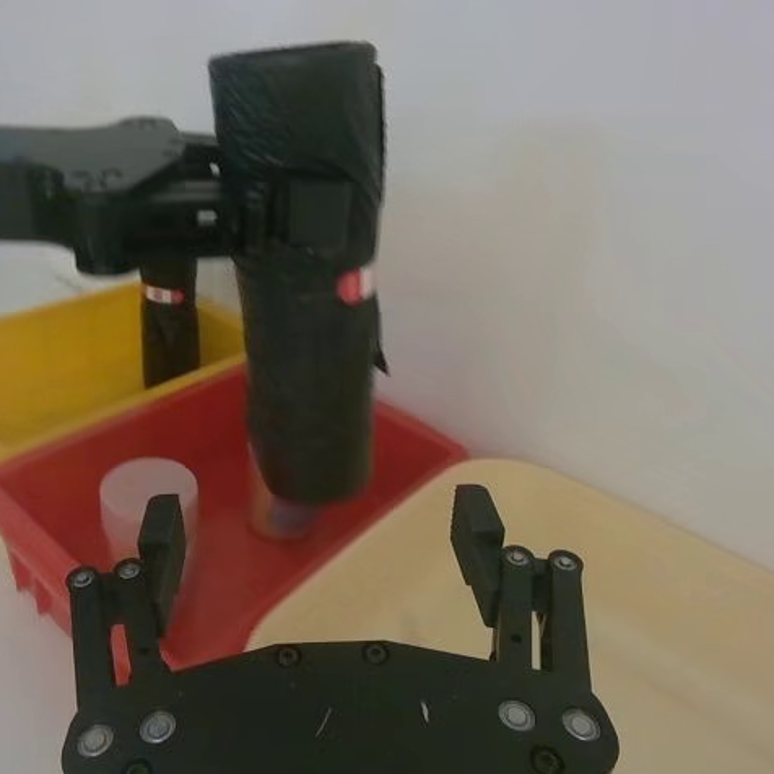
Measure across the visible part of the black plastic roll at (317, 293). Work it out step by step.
True span ≈ 15.8 cm
Edges: (293, 49), (338, 499)
Apparent span = √((338 - 293)² + (499 - 49)²) = 452 px
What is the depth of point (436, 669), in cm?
11.2
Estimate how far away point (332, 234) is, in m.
0.198
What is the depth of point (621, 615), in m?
0.367
